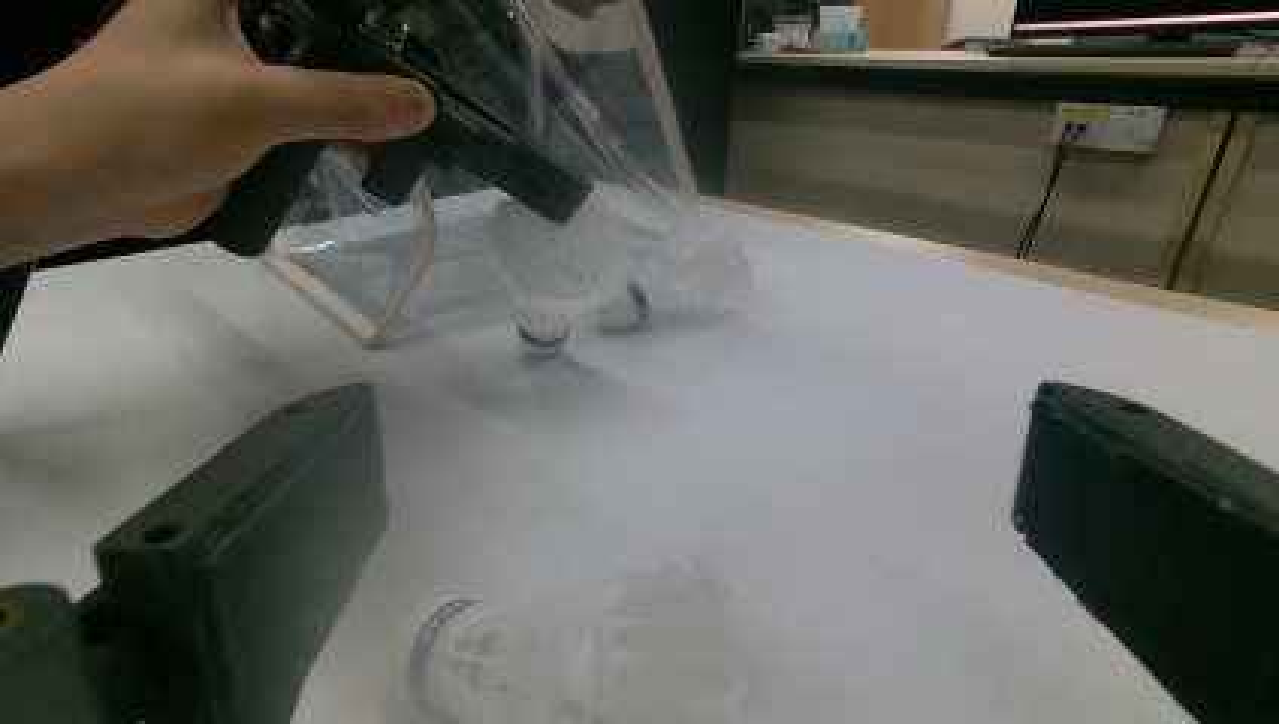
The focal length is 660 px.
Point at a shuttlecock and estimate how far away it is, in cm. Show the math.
Pixel: (613, 653)
Endpoints: (408, 642), (737, 642)
Apparent span = 737 - 408 = 329 px
True span ≈ 8.7 cm
Distance from the camera = focal length * true span / apparent span = 660 * 8.7 / 329 = 17.5 cm
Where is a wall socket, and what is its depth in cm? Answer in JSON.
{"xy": [1120, 128], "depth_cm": 118.0}
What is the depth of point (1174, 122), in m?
1.138
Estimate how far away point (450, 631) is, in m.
0.172
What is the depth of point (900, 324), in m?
0.351
